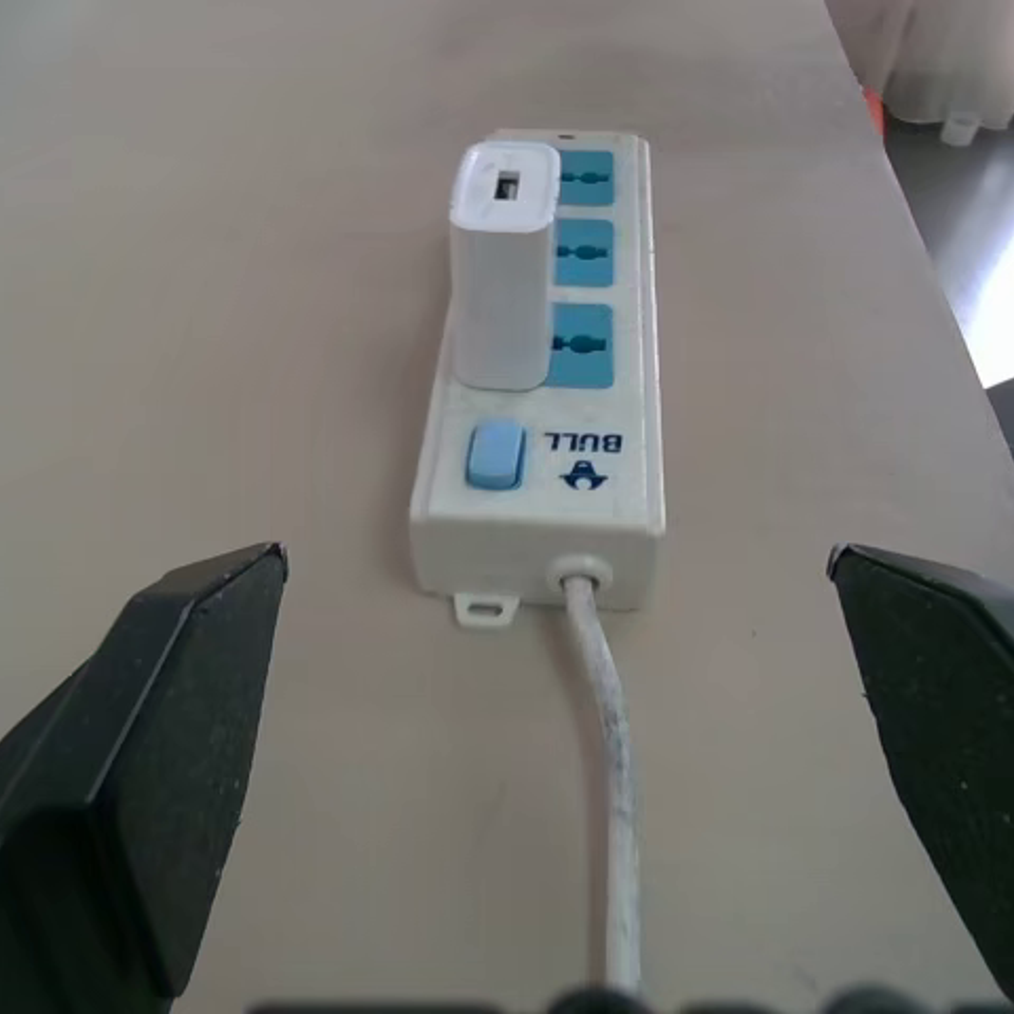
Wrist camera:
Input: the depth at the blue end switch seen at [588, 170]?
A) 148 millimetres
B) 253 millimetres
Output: B
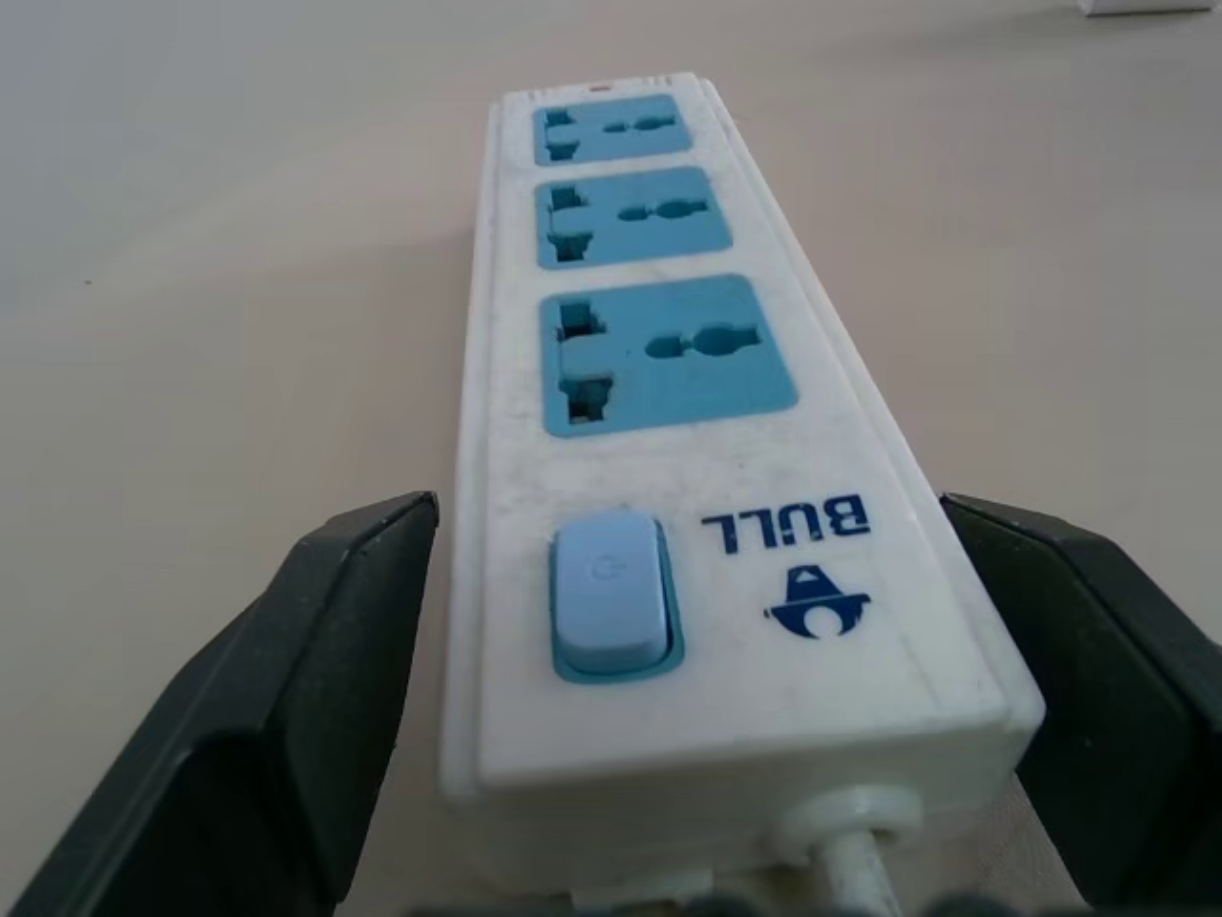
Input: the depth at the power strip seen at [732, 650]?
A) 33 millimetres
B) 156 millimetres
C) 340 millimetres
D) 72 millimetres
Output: D
